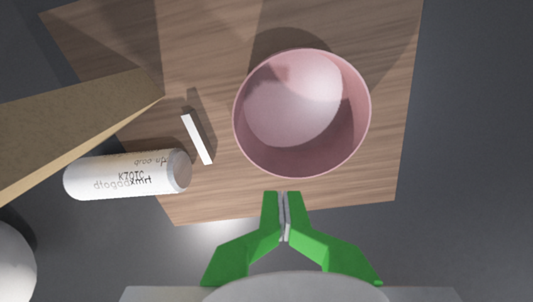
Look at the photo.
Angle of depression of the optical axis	59°
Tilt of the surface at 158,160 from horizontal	61°
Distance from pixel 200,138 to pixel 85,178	0.136 m
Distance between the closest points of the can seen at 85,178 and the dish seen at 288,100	0.082 m
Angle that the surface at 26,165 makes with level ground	90°
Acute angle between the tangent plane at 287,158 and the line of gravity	4°
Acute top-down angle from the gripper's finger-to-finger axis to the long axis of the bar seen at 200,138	75°
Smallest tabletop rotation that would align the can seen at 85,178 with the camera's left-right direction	8°
